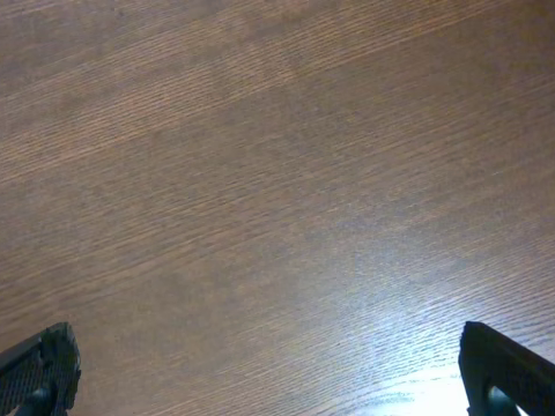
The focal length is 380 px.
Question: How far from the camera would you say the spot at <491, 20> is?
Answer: 31.4 centimeters.

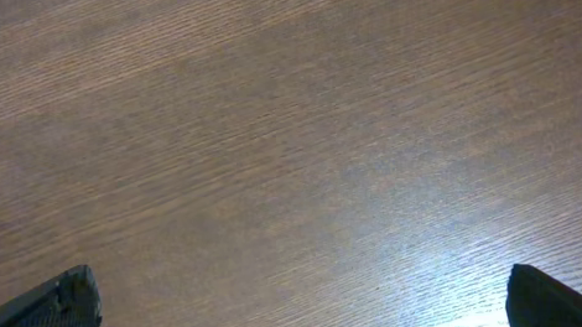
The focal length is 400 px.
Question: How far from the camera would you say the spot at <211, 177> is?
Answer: 28.7 centimeters.

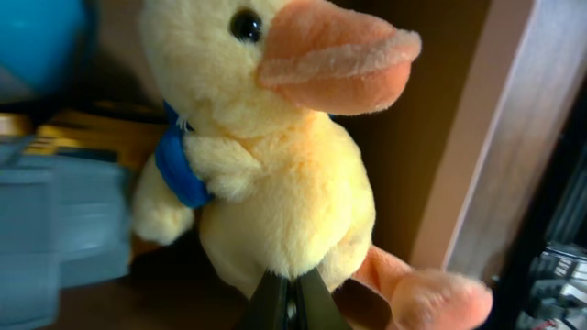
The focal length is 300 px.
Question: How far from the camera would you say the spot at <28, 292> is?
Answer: 7.8 centimeters.

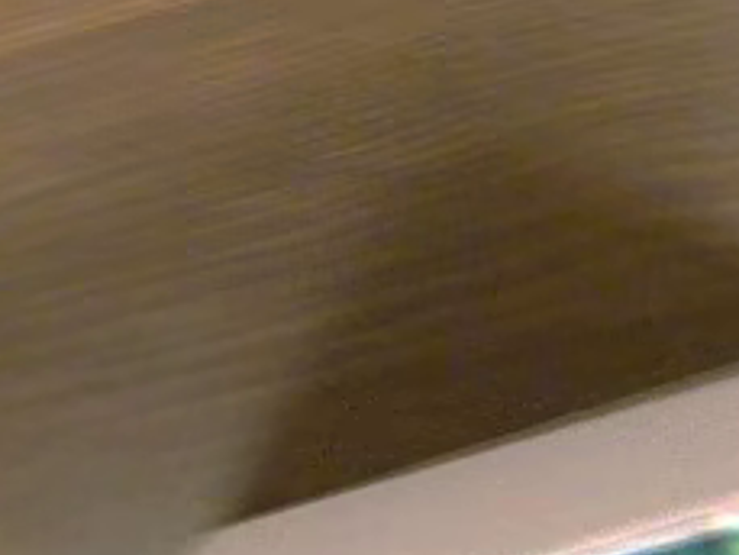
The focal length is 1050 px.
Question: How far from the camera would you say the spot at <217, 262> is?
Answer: 27.8 centimeters.

